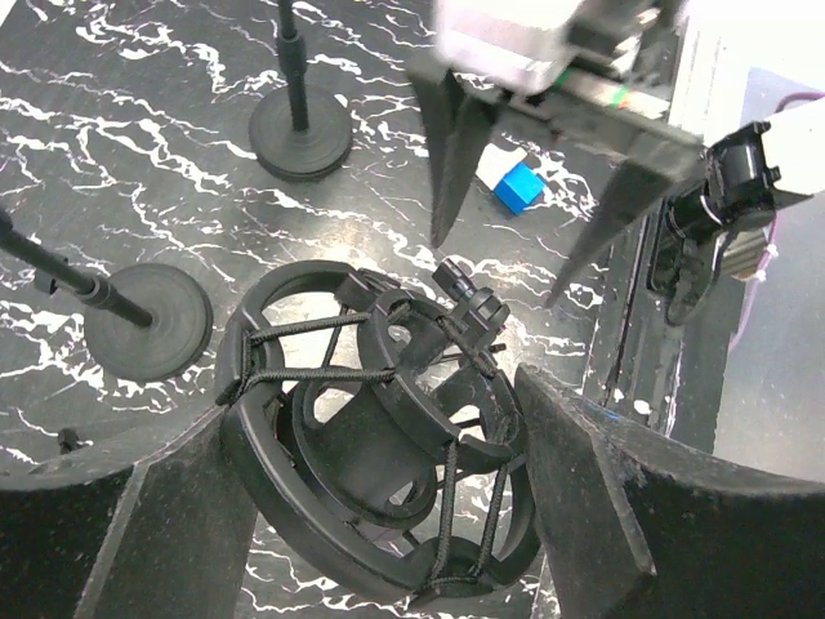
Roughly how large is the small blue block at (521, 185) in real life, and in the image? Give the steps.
True span ≈ 4.3 cm
Edges: (505, 203), (534, 173)
Apparent span = √((534 − 505)² + (203 − 173)²) = 42 px
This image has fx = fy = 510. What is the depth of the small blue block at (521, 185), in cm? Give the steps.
Depth = focal length × true span / apparent span = 510 × 4.3 / 42 = 52.2 cm
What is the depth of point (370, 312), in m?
0.139
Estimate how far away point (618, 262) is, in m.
0.568
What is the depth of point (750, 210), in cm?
47.2
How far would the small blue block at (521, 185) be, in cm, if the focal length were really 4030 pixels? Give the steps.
Depth = focal length × true span / apparent span = 4030 × 4.3 / 42 = 412.6 cm
